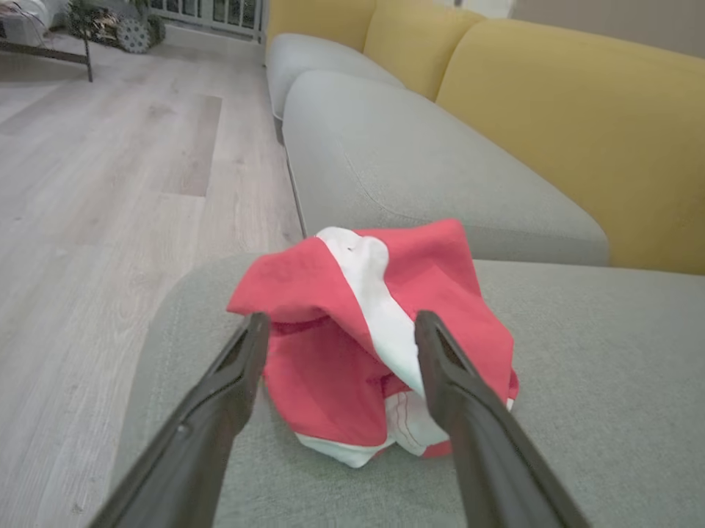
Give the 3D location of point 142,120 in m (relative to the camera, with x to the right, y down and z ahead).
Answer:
(-0.906, -0.619, 1.539)

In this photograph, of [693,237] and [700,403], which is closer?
[700,403]

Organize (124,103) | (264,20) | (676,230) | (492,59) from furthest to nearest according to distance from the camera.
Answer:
(264,20), (124,103), (492,59), (676,230)

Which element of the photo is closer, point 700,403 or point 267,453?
point 267,453

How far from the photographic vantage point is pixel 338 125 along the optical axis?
2.909 feet

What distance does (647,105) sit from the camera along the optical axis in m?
0.750

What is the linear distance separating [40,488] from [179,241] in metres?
0.604

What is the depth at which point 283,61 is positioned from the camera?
1.642 m

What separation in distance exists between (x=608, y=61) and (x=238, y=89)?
204.2cm

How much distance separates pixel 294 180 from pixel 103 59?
1998mm

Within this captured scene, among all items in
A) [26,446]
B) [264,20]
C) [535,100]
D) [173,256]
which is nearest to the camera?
[26,446]

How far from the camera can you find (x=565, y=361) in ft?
1.117

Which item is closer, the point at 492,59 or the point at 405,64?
the point at 492,59

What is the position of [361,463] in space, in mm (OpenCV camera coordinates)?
(5, 118, 216)

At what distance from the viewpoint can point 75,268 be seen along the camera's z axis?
77.9 centimetres

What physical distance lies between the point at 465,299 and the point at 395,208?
362 mm

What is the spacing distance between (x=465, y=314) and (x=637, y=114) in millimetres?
798

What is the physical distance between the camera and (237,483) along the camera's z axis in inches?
8.18

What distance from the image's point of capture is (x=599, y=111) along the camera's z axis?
845 mm

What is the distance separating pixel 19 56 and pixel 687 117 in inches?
110.86

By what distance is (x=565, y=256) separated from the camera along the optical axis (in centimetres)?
71.1

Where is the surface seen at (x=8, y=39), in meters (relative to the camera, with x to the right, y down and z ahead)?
(-1.934, -1.270, 1.910)

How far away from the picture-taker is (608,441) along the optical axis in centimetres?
27.7
